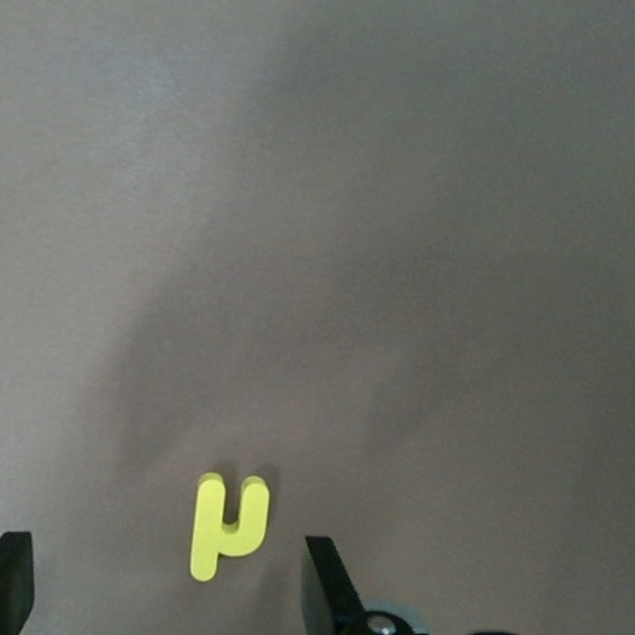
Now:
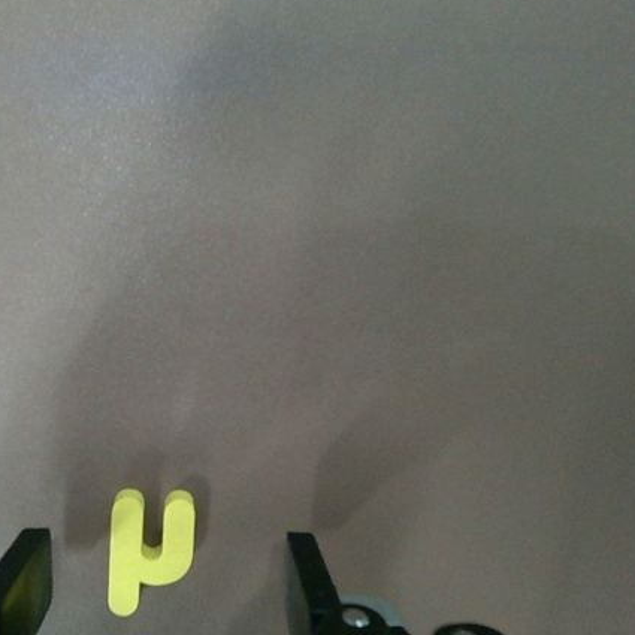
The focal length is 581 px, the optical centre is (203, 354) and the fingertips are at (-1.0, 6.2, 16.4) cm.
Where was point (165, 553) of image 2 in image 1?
[242, 529]
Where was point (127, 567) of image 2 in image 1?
[208, 539]
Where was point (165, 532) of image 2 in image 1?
[242, 511]
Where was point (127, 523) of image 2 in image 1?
[210, 502]
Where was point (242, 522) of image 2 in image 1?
[306, 506]
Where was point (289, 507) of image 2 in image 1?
[346, 496]
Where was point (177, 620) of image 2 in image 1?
[246, 588]
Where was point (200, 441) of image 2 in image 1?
[268, 434]
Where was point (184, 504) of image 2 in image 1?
[260, 487]
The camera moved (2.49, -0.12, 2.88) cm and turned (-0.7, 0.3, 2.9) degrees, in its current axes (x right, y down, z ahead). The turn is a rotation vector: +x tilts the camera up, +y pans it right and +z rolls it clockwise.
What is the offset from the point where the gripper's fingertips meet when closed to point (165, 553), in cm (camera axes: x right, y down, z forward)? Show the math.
Same point in image 1: (242, 529)
Lens distortion: small
Corrected for the turn = (242, 529) rotated by (0.7, -0.3, -2.9) degrees = (247, 519)
Disparity in x = 247 - 165 = 82 px
Pixels from centre = 247 - 203 = 44 px
Depth = (focal length × move right - pixels from centre × move ahead) / disparity = (581 × 2.49 - 44 × 2.88) / 82 = (1446.69 - 126.72) / 82 = 1319.97 / 82 = 16.1 cm
Right of the camera = (x - centre x) × depth / focal length = (165 - 203) × 16.1 / 581 = -1.1 cm
Down from the camera = (y - centre y) × depth / focal length = (553 - 354) × 16.1 / 581 = 5.5 cm
From the fingertips = (right, down, depth) - fingertips = (-1.1, 5.5, 16.1) - (-1.0, 6.2, 16.4) = (-0.1, -0.7, -0.3) cm
Between the fingers? yes
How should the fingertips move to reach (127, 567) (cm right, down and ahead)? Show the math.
Same point in image 1: (208, 539)
Lens distortion: small
Corrected for the turn = (208, 539) rotated by (0.7, -0.3, -2.9) degrees = (214, 531)
Disparity in x = 214 - 127 = 87 px
Pixels from centre = 214 - 203 = 11 px
Depth = (focal length × move right - pixels from centre × move ahead) / disparity = (581 × 2.49 - 11 × 2.88) / 87 = (1446.69 - 31.68) / 87 = 1415.01 / 87 = 16.3 cm
Right of the camera = (x - centre x) × depth / focal length = (127 - 203) × 16.3 / 581 = -2.1 cm
Down from the camera = (y - centre y) × depth / focal length = (567 - 354) × 16.3 / 581 = 6.0 cm
From the fingertips = (right, down, depth) - fingertips = (-2.1, 6.0, 16.3) - (-1.0, 6.2, 16.4) = (-1.1, -0.2, -0.1) cm
Between the fingers? yes
